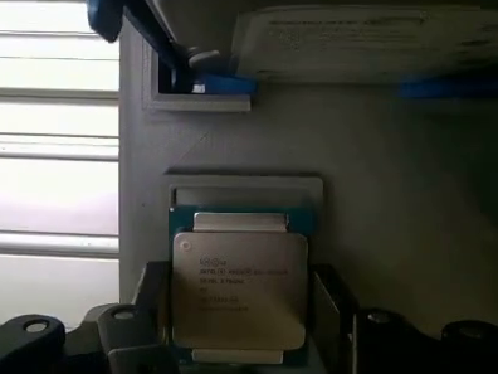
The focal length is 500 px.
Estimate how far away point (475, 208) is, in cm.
18.3
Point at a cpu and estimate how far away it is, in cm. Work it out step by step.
Position in the image: (238, 289)
Opposite edges: (236, 363), (242, 213)
Size in the image = sqrt((242 - 236)^2 + (363 - 213)^2) = 150 px
Actual size: about 4.2 cm
Distance from the camera = focal length * actual size / size in the image = 500 * 4.2 / 150 = 14.0 cm
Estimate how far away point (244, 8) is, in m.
0.064
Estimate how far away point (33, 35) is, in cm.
19.5
